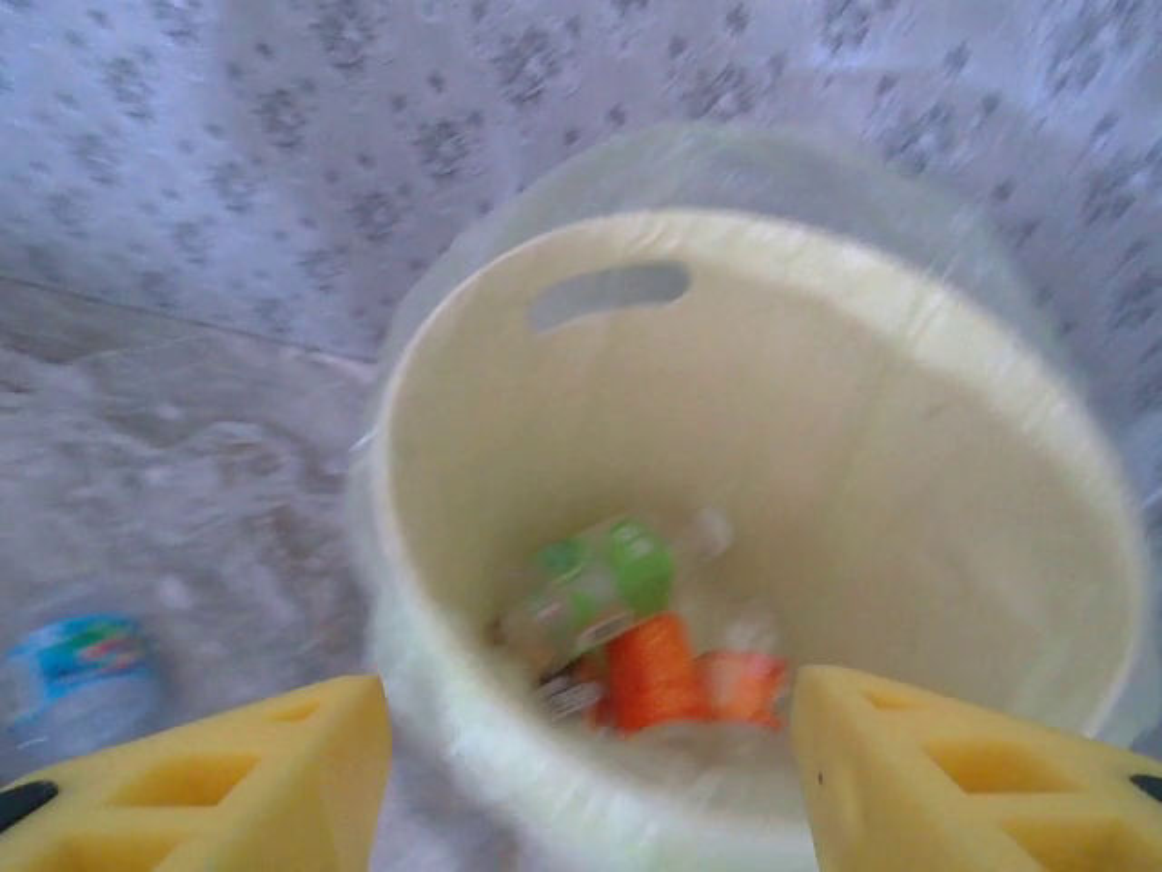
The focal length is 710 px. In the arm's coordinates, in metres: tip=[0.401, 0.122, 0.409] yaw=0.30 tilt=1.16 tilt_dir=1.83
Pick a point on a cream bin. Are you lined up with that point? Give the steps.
Cream bin: pixel (872, 400)
Going straight down, the gripper lands: below the picture
Offset right in the picture ≈ 0.159 m
Offset up in the picture ≈ 0.213 m
Picture right, in the arm's axes = (cos(yaw), sin(yaw)) = (cos(0.30), sin(0.30)) = (0.955, 0.296)
Picture up, in the arm's axes = (-sin(yaw), cos(yaw)) = (-0.296, 0.955)
Move = offset right * picture right + offset up * picture up = 0.159 * (0.955, 0.296) + 0.213 * (-0.296, 0.955) = (0.089, 0.250) m
New position = tip + move = (0.401, 0.122) + (0.089, 0.250) = (0.490, 0.372) m
Length of the move = sqrt(0.089^2 + 0.250^2) = 0.265 m
Lined up (within 0.02 m)? 0.265 >= 0.02, so no
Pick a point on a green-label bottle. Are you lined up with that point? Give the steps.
Green-label bottle: pixel (609, 574)
Going straight down, the gripper lands: below the picture
Offset right in the picture ≈ 0.036 m
Offset up in the picture ≈ 0.176 m
Picture right, in the arm's axes = (cos(yaw), sin(yaw)) = (cos(0.30), sin(0.30)) = (0.955, 0.296)
Picture up, in the arm's axes = (-sin(yaw), cos(yaw)) = (-0.296, 0.955)
Move = offset right * picture right + offset up * picture up = 0.036 * (0.955, 0.296) + 0.176 * (-0.296, 0.955) = (-0.018, 0.179) m
New position = tip + move = (0.401, 0.122) + (-0.018, 0.179) = (0.383, 0.301) m
Length of the move = sqrt((-0.018)^2 + 0.179^2) = 0.180 m
Lined up (within 0.02 m)? 0.180 >= 0.02, so no
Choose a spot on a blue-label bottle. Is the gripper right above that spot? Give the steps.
Blue-label bottle: pixel (73, 663)
Going straight down, the gripper lands: below the picture
Offset right in the picture ≈ -0.269 m
Offset up in the picture ≈ 0.136 m
Picture right, in the arm's axes = (cos(yaw), sin(yaw)) = (cos(0.30), sin(0.30)) = (0.955, 0.296)
Picture up, in the arm's axes = (-sin(yaw), cos(yaw)) = (-0.296, 0.955)
Move = offset right * picture right + offset up * picture up = -0.269 * (0.955, 0.296) + 0.136 * (-0.296, 0.955) = (-0.297, 0.050) m
New position = tip + move = (0.401, 0.122) + (-0.297, 0.050) = (0.104, 0.172) m
Length of the move = sqrt((-0.297)^2 + 0.050^2) = 0.301 m
Lined up (within 0.02 m)? 0.301 >= 0.02, so no
